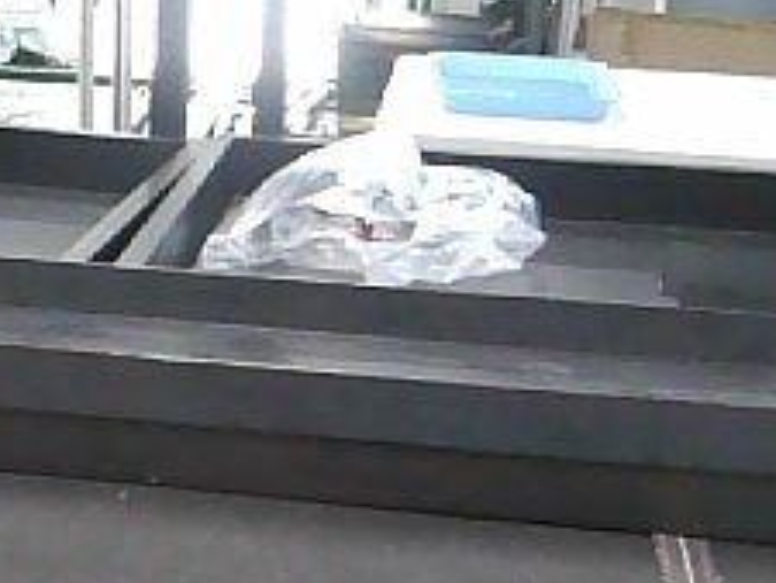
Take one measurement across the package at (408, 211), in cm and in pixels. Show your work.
Physical size ≈ 28.4 cm
Opposite edges: (256, 196), (541, 225)
Size in pixels = √((541 - 256)² + (225 - 196)²) = 286 px
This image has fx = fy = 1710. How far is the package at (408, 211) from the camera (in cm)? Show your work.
Depth = focal length × physical size / size in pixels = 1710 × 28.4 / 286 = 169.8 cm
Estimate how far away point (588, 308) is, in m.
1.14
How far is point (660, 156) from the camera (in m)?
1.98
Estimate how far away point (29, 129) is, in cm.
189.9
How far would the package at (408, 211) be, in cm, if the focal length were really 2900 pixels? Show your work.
Depth = focal length × physical size / size in pixels = 2900 × 28.4 / 286 = 288.0 cm
